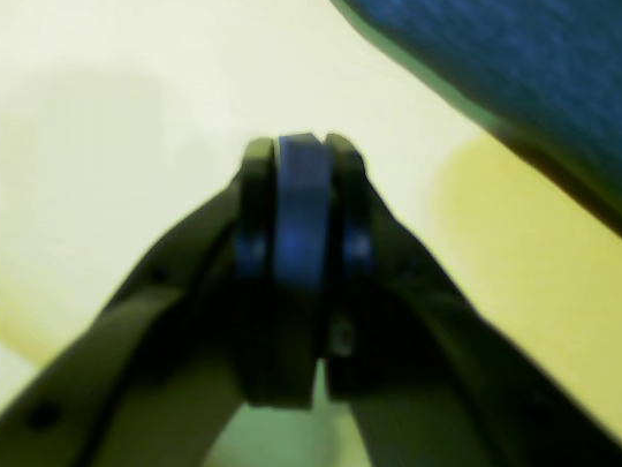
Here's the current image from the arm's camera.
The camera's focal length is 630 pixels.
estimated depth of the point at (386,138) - 16.8 cm.
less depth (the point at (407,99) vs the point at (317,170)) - The point at (317,170).
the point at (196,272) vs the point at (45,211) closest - The point at (196,272).
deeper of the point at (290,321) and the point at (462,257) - The point at (462,257).
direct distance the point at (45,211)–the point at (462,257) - 10.9 cm.
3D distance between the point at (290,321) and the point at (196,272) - 2.0 cm.
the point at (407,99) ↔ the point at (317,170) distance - 7.5 cm.
